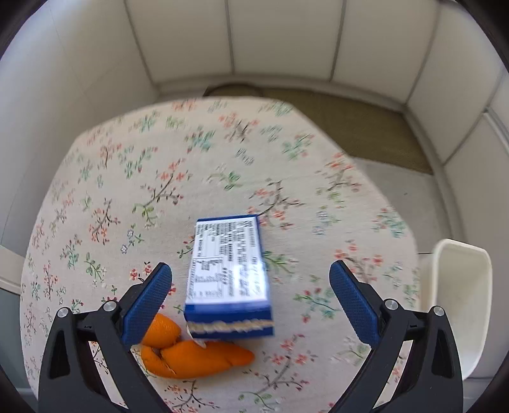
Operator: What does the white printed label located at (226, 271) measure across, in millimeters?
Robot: roughly 53 millimeters
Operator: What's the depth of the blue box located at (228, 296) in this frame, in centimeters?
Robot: roughly 11.8 centimeters
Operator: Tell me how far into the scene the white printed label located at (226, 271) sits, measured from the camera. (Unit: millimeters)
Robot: roughly 133 millimeters
